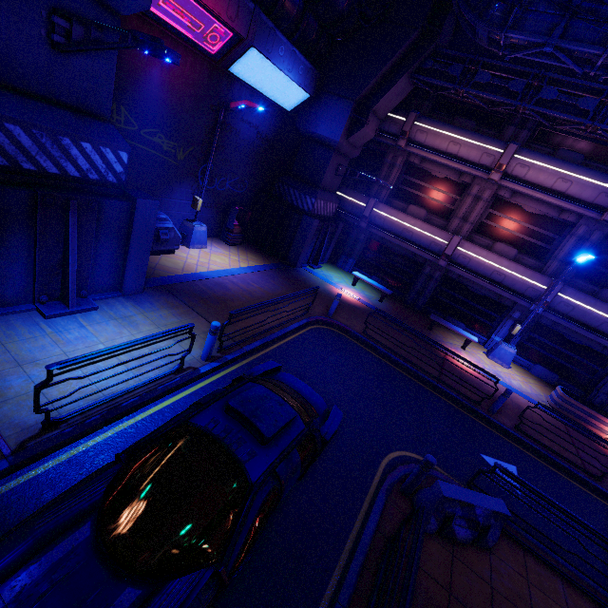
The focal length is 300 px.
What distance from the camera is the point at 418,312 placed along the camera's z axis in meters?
18.2

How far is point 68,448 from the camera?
15.8 ft

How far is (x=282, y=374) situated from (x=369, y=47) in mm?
14794

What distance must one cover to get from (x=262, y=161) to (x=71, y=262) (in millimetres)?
11615

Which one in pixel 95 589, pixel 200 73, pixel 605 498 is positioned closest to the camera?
pixel 95 589

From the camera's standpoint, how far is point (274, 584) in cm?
430

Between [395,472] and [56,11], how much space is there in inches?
430

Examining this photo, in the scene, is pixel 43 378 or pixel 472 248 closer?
pixel 43 378

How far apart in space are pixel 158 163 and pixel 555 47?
12.6 m

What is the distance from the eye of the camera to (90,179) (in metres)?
6.94

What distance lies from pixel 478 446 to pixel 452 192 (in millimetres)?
13319

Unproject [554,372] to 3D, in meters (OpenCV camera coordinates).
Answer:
(13.07, 3.59, 15.87)

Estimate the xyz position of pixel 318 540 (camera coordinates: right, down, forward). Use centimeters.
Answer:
(24, 392, 505)

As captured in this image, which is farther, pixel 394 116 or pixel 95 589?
pixel 394 116

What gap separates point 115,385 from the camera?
552 cm

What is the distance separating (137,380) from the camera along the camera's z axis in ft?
20.4

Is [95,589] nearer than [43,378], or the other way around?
[95,589]

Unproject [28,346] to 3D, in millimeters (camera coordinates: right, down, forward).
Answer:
(-5387, 825, 5934)

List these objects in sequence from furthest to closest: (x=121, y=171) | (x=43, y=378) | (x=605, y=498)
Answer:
(x=605, y=498) → (x=121, y=171) → (x=43, y=378)

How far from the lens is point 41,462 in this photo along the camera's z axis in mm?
4523

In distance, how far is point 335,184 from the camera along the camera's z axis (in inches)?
679

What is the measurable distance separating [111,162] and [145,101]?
446 centimetres

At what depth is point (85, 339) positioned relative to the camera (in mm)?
6629
